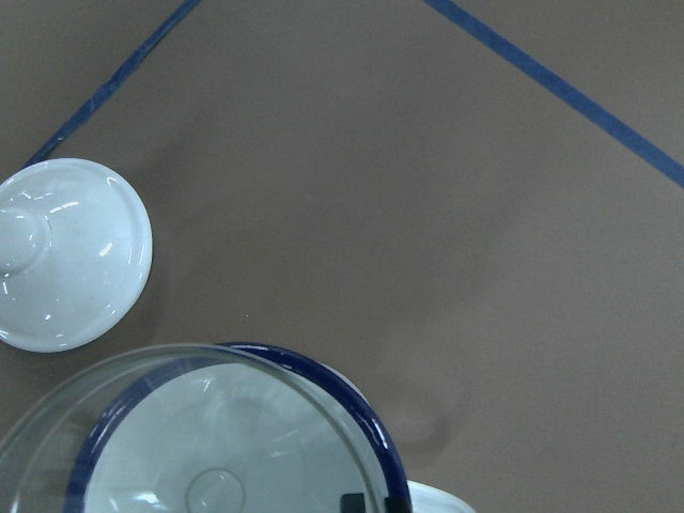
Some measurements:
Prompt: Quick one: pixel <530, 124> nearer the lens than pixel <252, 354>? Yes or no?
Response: no

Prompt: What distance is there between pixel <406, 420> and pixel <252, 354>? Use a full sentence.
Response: Pixel <406, 420> and pixel <252, 354> are 3.7 in apart.

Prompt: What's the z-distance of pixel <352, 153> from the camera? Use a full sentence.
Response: In camera coordinates, pixel <352, 153> has a depth of 10.9 in.

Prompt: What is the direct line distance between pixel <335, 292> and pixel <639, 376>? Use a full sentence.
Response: As the crow flies, pixel <335, 292> to pixel <639, 376> is 6.1 in.

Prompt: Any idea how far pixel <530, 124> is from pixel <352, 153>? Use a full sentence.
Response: From pixel <530, 124> to pixel <352, 153> it is 3.8 in.

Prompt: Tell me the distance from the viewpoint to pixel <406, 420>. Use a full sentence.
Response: In camera coordinates, pixel <406, 420> has a depth of 9.8 in.

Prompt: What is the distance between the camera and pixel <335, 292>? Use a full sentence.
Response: The estimated depth of pixel <335, 292> from the camera is 10.4 in.

